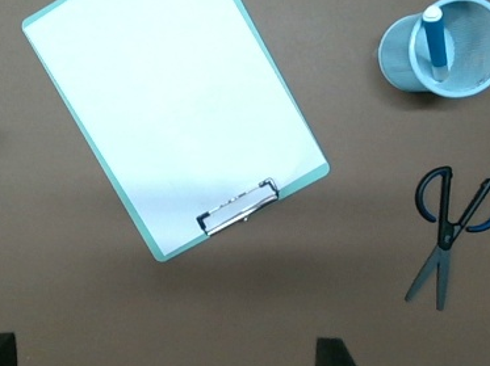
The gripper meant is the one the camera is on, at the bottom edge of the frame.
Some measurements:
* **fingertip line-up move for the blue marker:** right: 20.7 centimeters / up: 15.3 centimeters
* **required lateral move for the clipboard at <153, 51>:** left
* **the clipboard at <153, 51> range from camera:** 55.4 centimeters
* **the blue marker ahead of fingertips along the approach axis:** 28.2 centimeters
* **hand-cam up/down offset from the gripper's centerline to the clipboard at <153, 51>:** up: 13.7 centimeters
